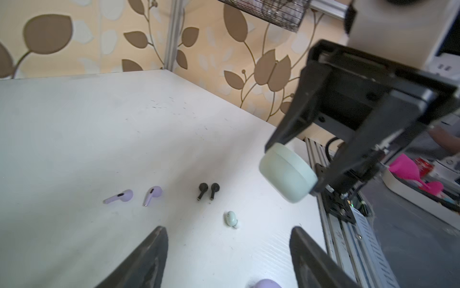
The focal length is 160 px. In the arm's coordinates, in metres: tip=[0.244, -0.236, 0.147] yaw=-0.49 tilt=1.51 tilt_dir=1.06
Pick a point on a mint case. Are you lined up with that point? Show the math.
Mint case: pixel (286, 174)
Where the gripper would land if lowered straight down: below the image
Gap right in the image ≈ 0.029 m
Gap up in the image ≈ 0.024 m
Image right, in the arm's axes = (cos(yaw), sin(yaw)) = (cos(-0.49), sin(-0.49)) = (0.882, -0.471)
Image up, in the arm's axes = (-sin(yaw), cos(yaw)) = (0.471, 0.882)
Move = gap right × image right + gap up × image up = 0.029 × (0.882, -0.471) + 0.024 × (0.471, 0.882) = (0.037, 0.008) m
Goal = tip + move = (0.244, -0.236) + (0.037, 0.008) = (0.281, -0.228) m
Length of the move = √(0.037² + 0.008²) = 0.038 m
Lined up (within 0.02 m)? 0.038 ≥ 0.02, so no
